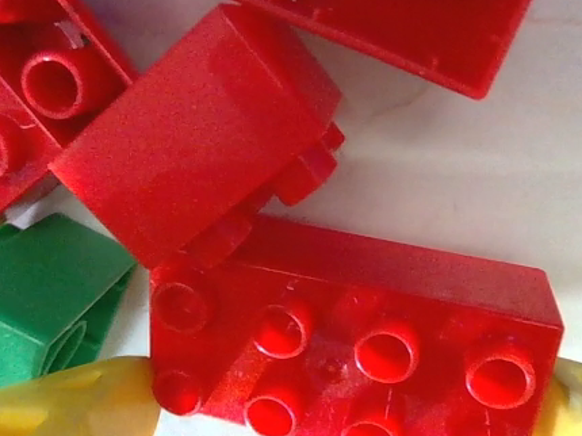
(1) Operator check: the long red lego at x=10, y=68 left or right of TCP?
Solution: left
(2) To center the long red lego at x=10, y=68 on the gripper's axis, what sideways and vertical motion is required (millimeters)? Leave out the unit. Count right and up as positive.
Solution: [-48, 54]
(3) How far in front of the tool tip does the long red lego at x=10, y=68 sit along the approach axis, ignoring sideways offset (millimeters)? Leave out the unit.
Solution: 7
